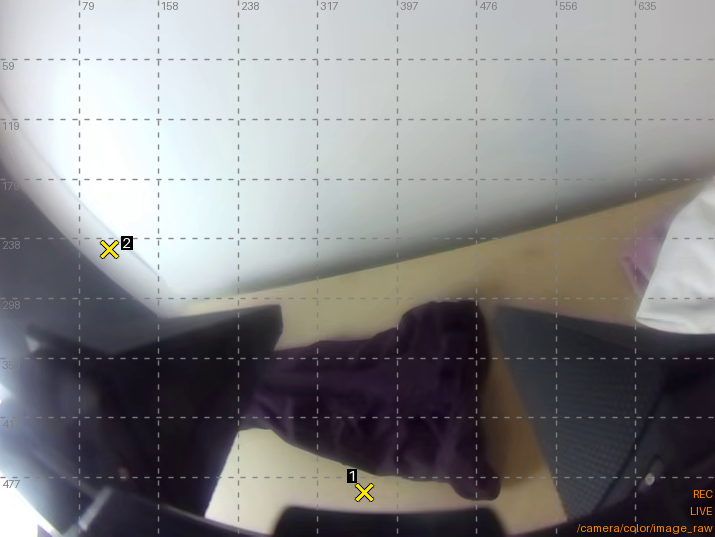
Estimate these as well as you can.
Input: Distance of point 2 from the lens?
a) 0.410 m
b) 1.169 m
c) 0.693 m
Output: b) 1.169 m
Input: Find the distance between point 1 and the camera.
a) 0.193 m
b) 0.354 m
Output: b) 0.354 m
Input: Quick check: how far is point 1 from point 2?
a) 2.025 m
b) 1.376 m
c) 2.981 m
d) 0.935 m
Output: b) 1.376 m
